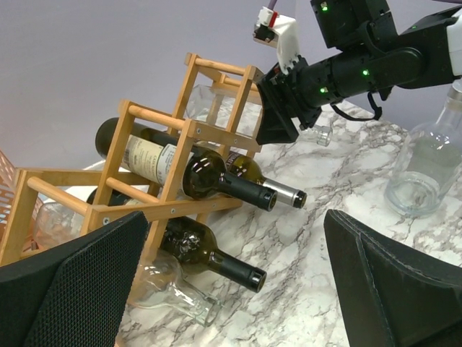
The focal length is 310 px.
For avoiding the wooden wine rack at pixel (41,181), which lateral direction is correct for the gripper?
Right
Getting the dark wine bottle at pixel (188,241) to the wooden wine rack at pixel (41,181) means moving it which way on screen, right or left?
Left
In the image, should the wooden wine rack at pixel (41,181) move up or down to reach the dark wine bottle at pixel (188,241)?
Down
